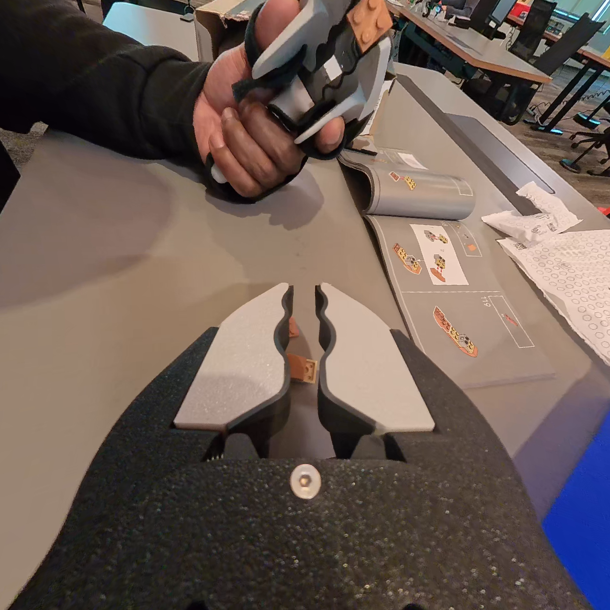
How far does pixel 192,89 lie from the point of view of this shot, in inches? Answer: 9.0 inches
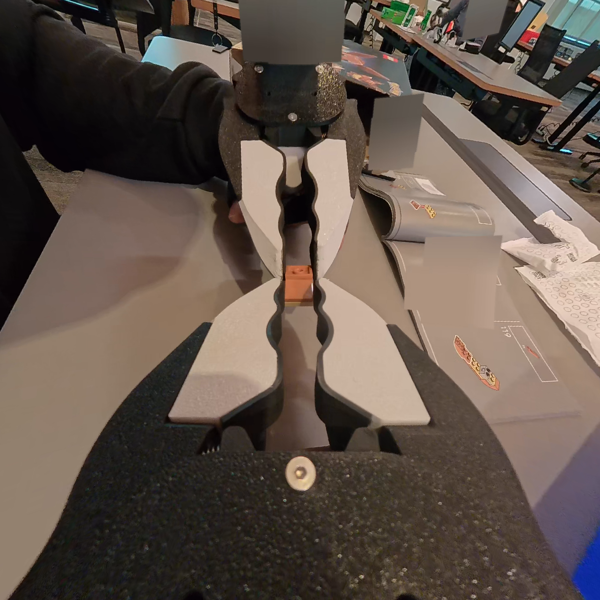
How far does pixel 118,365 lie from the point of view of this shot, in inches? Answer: 6.4 inches
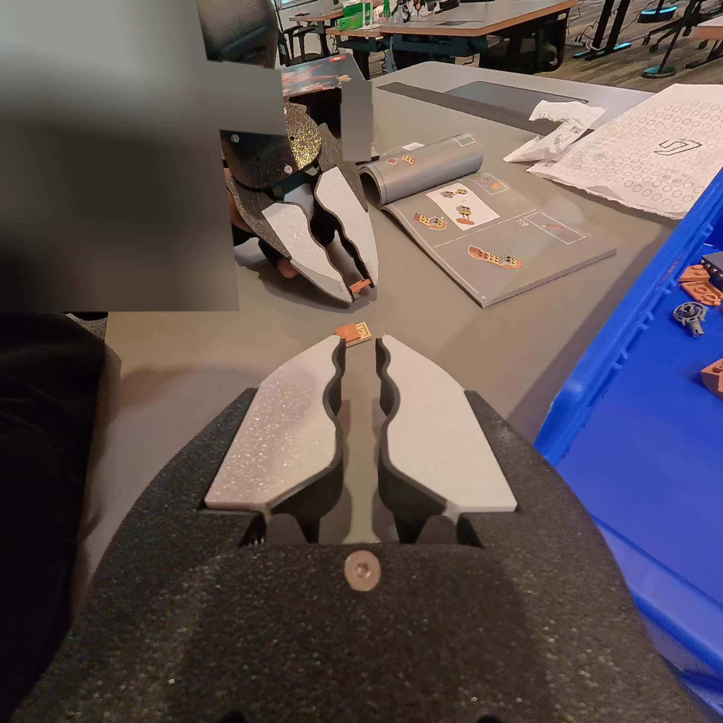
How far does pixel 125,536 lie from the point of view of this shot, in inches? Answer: 2.3 inches
